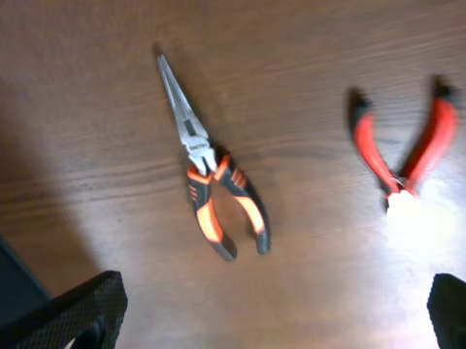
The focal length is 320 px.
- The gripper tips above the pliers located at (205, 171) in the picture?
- No
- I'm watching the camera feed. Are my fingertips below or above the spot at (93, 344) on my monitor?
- Above
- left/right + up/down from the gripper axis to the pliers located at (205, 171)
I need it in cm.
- 5.1 cm to the left, 2.0 cm down
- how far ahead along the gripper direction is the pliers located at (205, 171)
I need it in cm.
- Approx. 13.2 cm
